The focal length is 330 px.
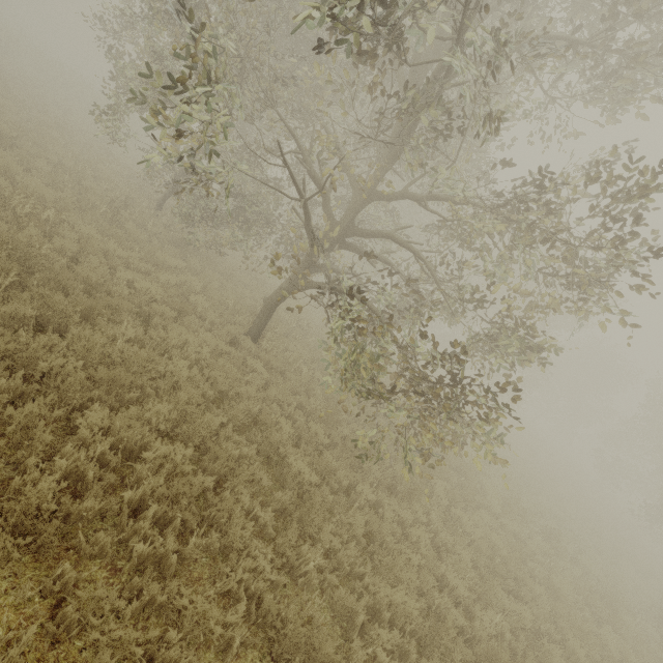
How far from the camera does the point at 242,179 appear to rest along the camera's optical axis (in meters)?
12.0

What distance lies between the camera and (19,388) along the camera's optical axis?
430 centimetres

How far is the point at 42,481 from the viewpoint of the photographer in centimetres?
338

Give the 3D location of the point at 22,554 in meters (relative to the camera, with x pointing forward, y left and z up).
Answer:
(3.20, 2.98, -2.15)

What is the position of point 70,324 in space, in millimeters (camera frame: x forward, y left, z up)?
(5691, 4473, 116)

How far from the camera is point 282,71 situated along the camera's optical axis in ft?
29.5

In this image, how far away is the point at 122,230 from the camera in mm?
10656

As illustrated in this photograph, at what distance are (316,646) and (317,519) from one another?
185cm

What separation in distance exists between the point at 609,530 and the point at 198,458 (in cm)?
2248

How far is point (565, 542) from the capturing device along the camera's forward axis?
38.7ft

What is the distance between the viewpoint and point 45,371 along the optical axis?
14.8ft

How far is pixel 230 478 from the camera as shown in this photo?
5188mm

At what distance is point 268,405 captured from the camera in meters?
7.83

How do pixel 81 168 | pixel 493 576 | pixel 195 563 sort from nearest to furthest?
pixel 195 563 → pixel 493 576 → pixel 81 168

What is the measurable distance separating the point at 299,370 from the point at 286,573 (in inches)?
229

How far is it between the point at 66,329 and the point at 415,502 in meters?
7.86

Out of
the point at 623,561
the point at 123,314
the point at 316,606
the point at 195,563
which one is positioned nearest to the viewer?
the point at 195,563

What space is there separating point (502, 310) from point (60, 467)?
22.6 feet

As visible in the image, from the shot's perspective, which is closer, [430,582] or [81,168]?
[430,582]

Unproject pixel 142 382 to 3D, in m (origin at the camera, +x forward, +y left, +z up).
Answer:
(5.72, 3.26, -0.88)

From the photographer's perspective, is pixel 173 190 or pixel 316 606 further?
pixel 173 190

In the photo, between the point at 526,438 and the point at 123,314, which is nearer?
the point at 123,314

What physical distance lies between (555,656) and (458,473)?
5.32 m
